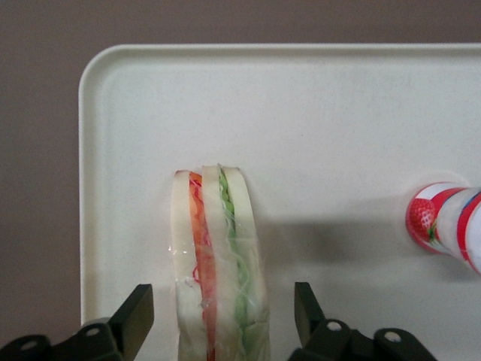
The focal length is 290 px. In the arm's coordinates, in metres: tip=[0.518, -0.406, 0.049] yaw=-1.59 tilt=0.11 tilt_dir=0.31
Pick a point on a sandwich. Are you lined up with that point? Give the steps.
Sandwich: pixel (219, 263)
Where the gripper would land: (221, 278)
Offset right in the image ≈ 0.001 m
Offset up in the image ≈ 0.012 m
Image right, in the arm's axes = (cos(yaw), sin(yaw)) = (cos(-1.59), sin(-1.59)) = (-0.019, -1.000)
Image up, in the arm's axes = (-sin(yaw), cos(yaw)) = (1.000, -0.019)
Move = offset right * image right + offset up * image up = 0.001 * (-0.019, -1.000) + 0.012 * (1.000, -0.019) = (0.012, -0.001) m
New position = tip + move = (0.518, -0.406) + (0.012, -0.001) = (0.530, -0.407) m
Distance to move = sqrt(0.012^2 + (-0.001)^2) = 0.012 m
Lined up (within 0.02 m)? 0.012 < 0.02, so yes
